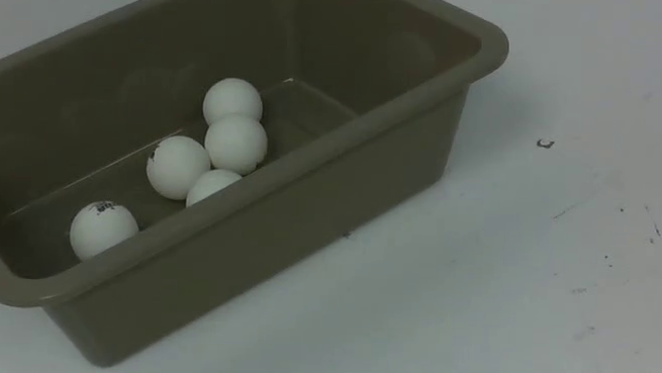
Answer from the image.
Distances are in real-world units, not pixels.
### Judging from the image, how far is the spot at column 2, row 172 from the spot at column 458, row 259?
The spot at column 2, row 172 and the spot at column 458, row 259 sit about 28.8cm from each other.

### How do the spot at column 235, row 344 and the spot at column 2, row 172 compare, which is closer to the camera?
Of the spot at column 235, row 344 and the spot at column 2, row 172, the lower depth value goes to the spot at column 235, row 344.

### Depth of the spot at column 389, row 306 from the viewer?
Seen from the camera, the spot at column 389, row 306 lies at a depth of 48.4cm.

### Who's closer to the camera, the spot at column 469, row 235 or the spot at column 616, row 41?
Of the spot at column 469, row 235 and the spot at column 616, row 41, the lower depth value goes to the spot at column 469, row 235.

